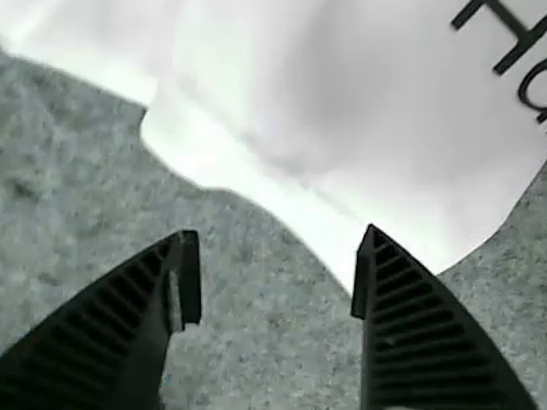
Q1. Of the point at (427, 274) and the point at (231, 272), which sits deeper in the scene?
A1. point at (231, 272)

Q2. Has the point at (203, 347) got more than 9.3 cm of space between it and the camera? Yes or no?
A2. yes

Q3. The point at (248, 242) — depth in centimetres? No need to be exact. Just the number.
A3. 21

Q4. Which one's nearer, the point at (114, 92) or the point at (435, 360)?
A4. point at (435, 360)

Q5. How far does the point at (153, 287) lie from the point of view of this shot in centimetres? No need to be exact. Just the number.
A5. 11

